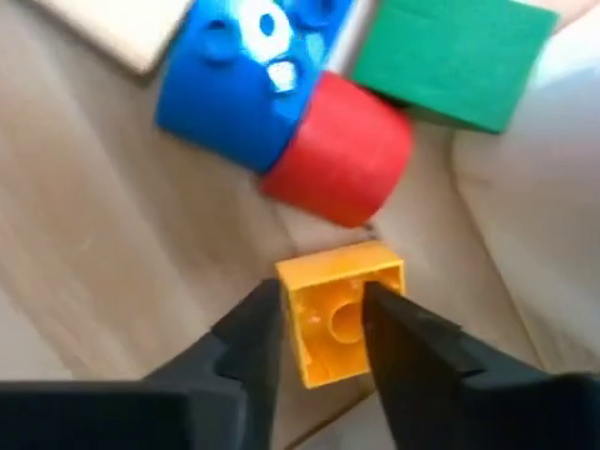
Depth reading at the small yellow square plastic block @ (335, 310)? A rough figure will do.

11 centimeters.

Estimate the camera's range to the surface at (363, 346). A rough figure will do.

11 centimeters.

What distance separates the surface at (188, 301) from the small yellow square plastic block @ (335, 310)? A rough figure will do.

5 centimeters.

